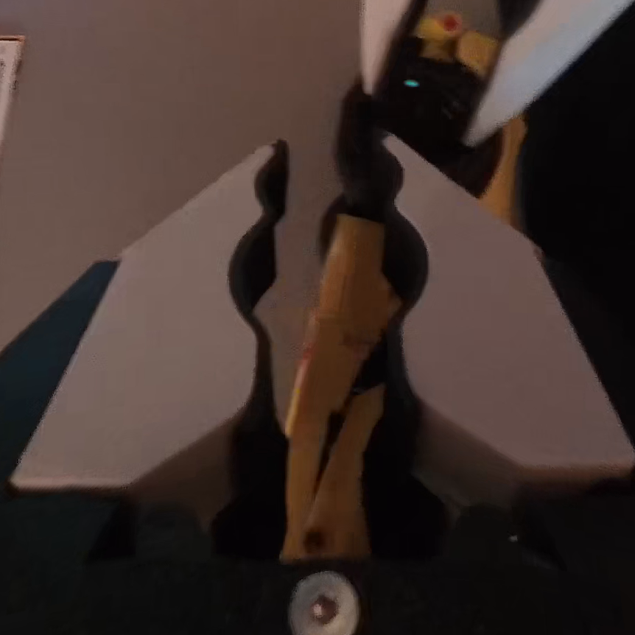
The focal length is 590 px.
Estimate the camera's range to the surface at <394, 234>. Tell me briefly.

Relative to the camera, the surface at <394, 234> sits at a depth of 0.108 meters.

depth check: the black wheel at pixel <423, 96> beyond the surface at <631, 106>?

no

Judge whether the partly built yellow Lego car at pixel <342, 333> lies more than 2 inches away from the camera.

yes

